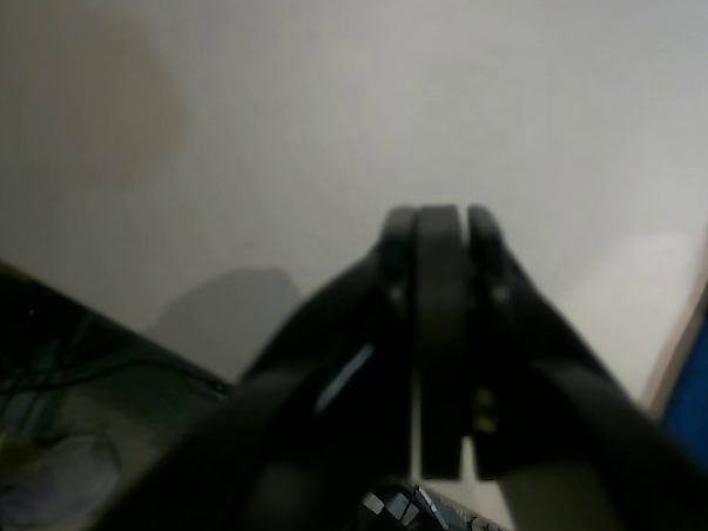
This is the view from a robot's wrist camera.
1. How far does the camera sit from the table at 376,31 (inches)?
Roughly 7.4 inches.
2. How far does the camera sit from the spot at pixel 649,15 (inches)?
Roughly 7.1 inches.
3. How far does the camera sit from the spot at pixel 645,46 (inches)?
Roughly 7.1 inches.
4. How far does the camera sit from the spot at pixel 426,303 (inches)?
Roughly 3.8 inches.
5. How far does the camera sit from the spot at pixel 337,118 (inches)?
Roughly 7.4 inches.
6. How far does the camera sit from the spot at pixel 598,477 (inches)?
Roughly 2.4 inches.
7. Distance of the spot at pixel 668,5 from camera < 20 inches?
Yes.
